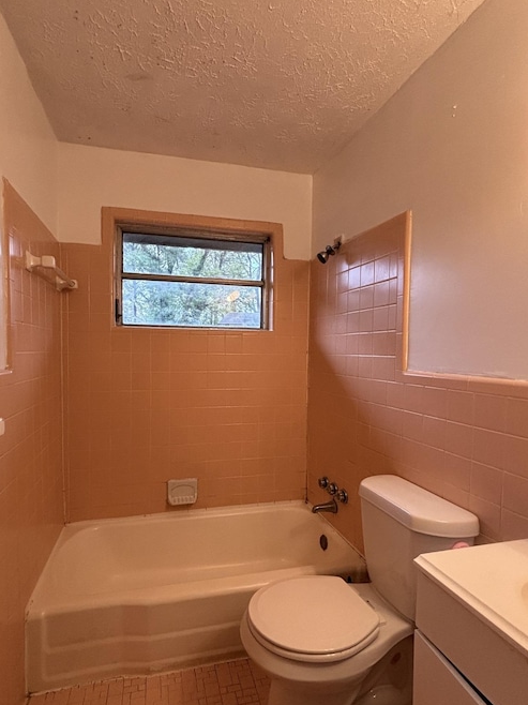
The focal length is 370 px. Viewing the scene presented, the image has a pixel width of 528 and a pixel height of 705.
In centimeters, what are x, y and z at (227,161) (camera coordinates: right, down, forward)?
(-22, -109, 216)

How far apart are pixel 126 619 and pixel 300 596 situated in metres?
0.73

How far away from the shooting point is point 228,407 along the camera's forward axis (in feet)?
7.17

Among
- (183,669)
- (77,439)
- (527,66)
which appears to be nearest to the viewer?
(527,66)

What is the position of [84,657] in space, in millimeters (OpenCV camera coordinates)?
(-717, 1213, 1357)

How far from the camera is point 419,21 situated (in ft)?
4.15

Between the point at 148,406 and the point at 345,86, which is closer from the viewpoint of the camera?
the point at 345,86

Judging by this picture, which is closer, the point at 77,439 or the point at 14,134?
the point at 14,134

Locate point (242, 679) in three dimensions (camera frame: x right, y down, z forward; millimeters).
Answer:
(-92, 1335, 1432)

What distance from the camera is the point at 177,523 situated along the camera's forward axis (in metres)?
2.04

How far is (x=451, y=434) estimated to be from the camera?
1255mm

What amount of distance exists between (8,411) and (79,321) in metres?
0.87

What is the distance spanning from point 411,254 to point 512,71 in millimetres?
567

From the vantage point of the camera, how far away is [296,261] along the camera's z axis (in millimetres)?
2329

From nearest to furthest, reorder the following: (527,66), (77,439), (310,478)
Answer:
(527,66) < (77,439) < (310,478)

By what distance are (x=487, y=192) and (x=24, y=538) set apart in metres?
1.96

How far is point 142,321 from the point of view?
211cm

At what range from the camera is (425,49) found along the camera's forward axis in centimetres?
138

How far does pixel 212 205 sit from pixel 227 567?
210 centimetres

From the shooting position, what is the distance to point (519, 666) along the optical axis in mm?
607

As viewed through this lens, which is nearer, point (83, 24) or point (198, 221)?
point (83, 24)

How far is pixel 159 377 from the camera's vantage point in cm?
206

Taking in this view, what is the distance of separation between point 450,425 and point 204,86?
160 cm
